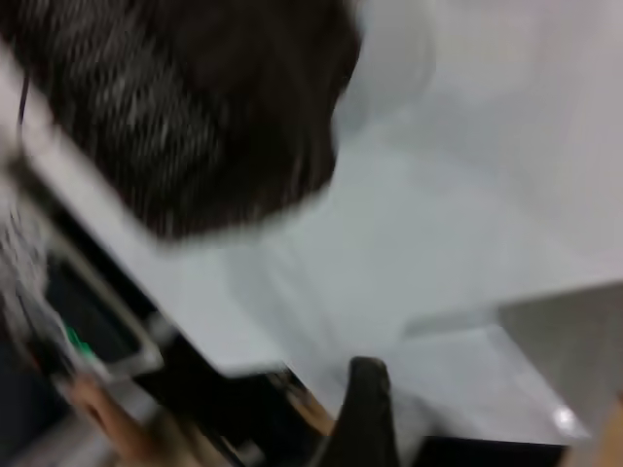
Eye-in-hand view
Which one is deeper in the image, the spot at [599, 91] or the spot at [380, 254]? Reply in plain English.
Answer:
Ranking the spot at [380, 254] and the spot at [599, 91] by depth, the farther comes out as the spot at [380, 254].
Camera distance of the spot at [325, 320]? Reply in plain English.
Answer:
The camera sees the spot at [325, 320] at a depth of 55.6 cm.
Tell me the distance between the camera and the spot at [352, 444]. Reply in plain English.
Answer:
From the viewpoint of this photo, the spot at [352, 444] is 9.1 cm away.
How far do you reckon the spot at [325, 320] is from the spot at [380, 254]? Reply in plain English.
Answer:
The segment joining the spot at [325, 320] and the spot at [380, 254] has a length of 14.2 cm.
How far is the spot at [518, 35] from the spot at [598, 143]? Reply in plain English.
Answer:
Between the spot at [518, 35] and the spot at [598, 143], the distance is 6.1 cm.
Taking 60 cm as the threshold, is the spot at [609, 120] beyond it from the camera?
Answer:
No.
